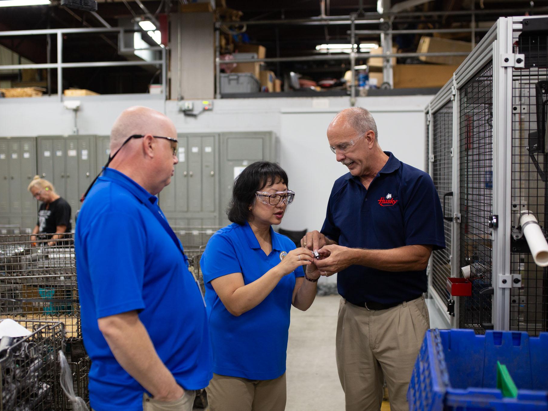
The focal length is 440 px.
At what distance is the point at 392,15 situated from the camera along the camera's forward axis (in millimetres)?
6745

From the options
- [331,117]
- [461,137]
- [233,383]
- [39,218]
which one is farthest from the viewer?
[331,117]

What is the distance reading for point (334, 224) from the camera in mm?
2180

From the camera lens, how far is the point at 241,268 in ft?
5.84

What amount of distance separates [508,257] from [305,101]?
5.76 meters

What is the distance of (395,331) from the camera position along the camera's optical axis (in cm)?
188

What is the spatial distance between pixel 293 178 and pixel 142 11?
4971 mm

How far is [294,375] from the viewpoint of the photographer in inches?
149

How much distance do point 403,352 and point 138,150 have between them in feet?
4.46

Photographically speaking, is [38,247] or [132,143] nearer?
[132,143]

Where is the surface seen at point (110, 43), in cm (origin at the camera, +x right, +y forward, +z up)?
(-365, 983, 360)

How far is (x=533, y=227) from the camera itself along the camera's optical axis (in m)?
1.44

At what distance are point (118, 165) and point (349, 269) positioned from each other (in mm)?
1134

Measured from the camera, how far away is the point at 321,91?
23.1 ft

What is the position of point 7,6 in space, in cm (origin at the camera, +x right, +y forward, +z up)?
(-480, 797, 359)

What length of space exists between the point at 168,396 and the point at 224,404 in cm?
59

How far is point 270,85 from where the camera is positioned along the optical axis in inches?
304

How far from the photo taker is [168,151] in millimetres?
1330

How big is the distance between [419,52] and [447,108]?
14.6ft

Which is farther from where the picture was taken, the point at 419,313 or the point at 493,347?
the point at 419,313

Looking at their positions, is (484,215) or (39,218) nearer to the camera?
(484,215)

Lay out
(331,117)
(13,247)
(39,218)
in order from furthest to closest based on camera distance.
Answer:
(331,117), (39,218), (13,247)

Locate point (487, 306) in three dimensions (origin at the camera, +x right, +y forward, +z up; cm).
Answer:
(97, 199, -46)
